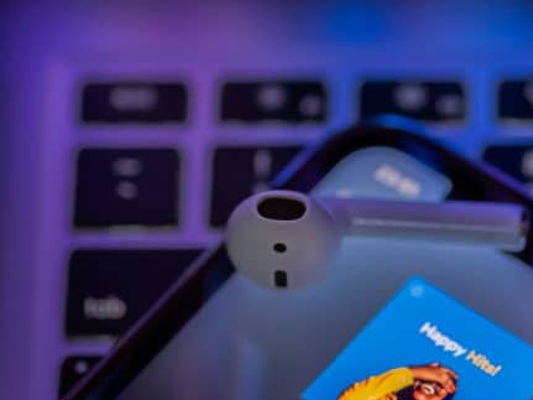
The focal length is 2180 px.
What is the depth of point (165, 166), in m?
0.303
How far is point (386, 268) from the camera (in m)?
0.297
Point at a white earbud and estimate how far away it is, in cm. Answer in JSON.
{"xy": [324, 222], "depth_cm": 28.9}
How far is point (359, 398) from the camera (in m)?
0.289
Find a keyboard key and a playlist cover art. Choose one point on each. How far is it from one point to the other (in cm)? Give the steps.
Keyboard key: pixel (118, 286), depth ≈ 29.9 cm
Playlist cover art: pixel (429, 382), depth ≈ 29.0 cm
Gap in the image plane ≈ 4.4 cm
Depth gap = 29.9 − 29.0 = 0.9 cm
Straight-line distance = √(gap in the image plane² + depth gap²) = √(4.4² + 0.9²) = 4.5 cm
